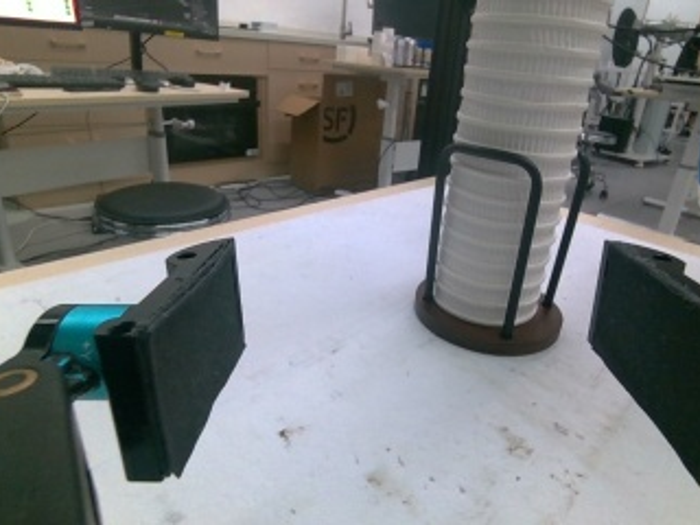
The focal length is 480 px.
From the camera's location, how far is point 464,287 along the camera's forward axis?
31.4cm

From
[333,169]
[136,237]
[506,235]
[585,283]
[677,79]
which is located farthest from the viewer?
[333,169]

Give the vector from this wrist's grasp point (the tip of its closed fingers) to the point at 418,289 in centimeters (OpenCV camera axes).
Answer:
(3.6, 1.5, 24.6)

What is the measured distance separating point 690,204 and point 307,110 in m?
2.41

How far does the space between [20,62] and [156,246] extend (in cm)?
205.2

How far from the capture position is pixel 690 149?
2284 millimetres

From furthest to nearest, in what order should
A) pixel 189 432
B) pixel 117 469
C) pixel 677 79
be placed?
pixel 677 79
pixel 117 469
pixel 189 432

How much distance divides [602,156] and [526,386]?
4616 millimetres

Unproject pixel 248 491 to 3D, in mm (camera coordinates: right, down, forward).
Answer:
(-43, 97, 204)

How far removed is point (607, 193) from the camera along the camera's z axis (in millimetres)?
3219

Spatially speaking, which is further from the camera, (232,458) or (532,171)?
(532,171)

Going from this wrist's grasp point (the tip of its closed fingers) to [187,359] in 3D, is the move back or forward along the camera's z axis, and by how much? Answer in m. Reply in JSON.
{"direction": "back", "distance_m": 0.033}

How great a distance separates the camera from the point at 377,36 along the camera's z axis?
7.339ft

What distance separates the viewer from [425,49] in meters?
2.35

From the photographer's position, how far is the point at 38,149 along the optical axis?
5.356 feet

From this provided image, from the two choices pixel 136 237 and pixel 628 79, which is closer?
pixel 136 237

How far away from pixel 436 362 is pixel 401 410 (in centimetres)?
5.1

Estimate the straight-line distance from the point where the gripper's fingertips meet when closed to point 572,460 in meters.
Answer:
0.17

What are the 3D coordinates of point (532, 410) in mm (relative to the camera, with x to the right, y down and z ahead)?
(102, 82, 259)

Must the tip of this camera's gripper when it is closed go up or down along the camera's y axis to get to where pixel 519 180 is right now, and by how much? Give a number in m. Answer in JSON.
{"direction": "up", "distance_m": 0.054}

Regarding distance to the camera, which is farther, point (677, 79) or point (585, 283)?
point (677, 79)

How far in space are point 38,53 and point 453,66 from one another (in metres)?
1.70

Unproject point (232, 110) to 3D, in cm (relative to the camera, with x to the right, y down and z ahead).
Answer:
(-65.0, -84.8, 266.6)

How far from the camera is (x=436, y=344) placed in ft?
1.03

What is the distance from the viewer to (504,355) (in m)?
0.30

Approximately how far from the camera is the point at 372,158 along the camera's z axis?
2.80 metres

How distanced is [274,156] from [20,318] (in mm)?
2714
